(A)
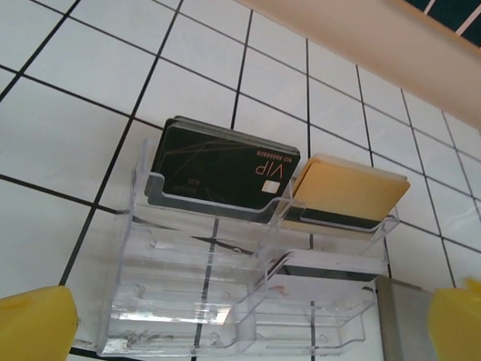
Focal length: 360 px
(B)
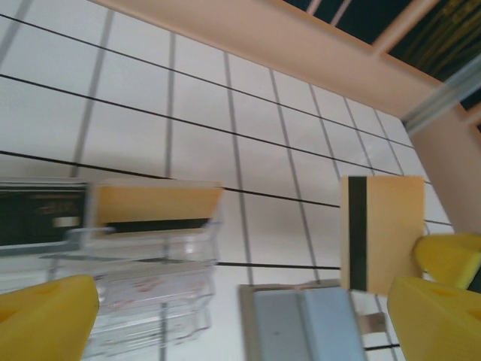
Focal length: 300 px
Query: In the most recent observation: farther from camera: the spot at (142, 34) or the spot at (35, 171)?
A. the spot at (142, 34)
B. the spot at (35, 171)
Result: A. the spot at (142, 34)
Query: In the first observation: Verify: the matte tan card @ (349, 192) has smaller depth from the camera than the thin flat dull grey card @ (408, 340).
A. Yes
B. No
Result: A. Yes
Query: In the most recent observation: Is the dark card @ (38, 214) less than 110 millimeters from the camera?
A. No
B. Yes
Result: A. No
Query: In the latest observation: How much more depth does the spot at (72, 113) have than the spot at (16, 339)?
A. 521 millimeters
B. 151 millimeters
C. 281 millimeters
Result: C. 281 millimeters
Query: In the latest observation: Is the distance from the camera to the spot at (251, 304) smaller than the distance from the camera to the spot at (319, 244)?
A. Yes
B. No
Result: A. Yes
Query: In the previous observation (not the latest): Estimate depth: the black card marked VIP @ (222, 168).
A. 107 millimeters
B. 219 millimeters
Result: B. 219 millimeters
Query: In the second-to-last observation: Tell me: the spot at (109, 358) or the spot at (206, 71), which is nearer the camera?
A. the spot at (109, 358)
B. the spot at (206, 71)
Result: A. the spot at (109, 358)
